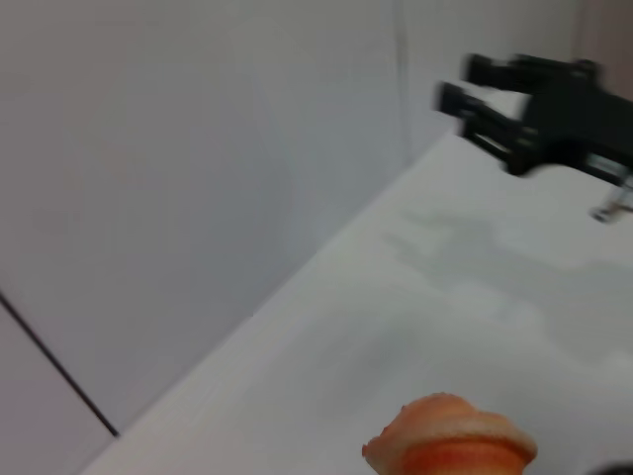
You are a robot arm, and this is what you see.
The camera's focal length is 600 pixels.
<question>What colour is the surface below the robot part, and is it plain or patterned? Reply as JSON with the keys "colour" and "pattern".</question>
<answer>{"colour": "white", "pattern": "plain"}</answer>
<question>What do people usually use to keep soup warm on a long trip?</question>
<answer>A thermos flask</answer>
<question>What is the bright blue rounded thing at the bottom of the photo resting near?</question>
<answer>The rounded thing at the bottom is orange, not blue.</answer>
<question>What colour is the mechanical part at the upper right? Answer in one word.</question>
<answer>Black</answer>
<question>What is the true 3D distance from the surface at (297,87) to the surface at (518,240)?</question>
<answer>27.3 cm</answer>
<question>Find the distance between the grey wall at (199,149) and the camera.</question>
<answer>49.2 cm</answer>
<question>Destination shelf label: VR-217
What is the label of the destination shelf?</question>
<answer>The destination shelf's label is VR-217.</answer>
